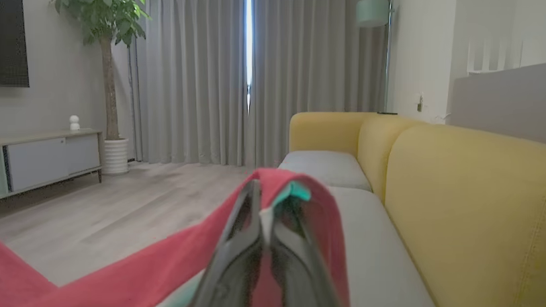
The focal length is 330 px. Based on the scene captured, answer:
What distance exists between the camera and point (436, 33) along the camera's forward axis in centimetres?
188.2

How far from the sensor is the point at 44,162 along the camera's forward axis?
2.34 meters

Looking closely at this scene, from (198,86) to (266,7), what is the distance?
1.14 meters

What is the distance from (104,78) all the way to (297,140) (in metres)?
1.99

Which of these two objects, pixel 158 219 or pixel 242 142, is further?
pixel 242 142

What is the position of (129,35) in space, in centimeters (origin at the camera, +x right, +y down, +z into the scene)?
(-133.9, -110.1, 306.9)

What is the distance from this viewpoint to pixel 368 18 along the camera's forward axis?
293.0 cm

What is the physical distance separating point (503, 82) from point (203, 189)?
222.2cm

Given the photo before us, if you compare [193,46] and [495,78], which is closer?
[495,78]

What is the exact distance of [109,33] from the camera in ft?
10.45

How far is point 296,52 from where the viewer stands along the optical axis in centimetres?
358.2

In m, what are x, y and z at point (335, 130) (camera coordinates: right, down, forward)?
(0.516, -0.187, 2.765)

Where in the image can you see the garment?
[35,303]

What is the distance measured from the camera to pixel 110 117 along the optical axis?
3.25 metres

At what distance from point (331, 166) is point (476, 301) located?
1.49 m

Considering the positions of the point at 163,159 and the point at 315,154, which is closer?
the point at 315,154

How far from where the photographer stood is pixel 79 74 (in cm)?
313.9

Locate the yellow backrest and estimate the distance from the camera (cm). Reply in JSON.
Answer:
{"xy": [538, 231], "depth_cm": 49.3}

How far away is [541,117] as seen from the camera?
3.113ft
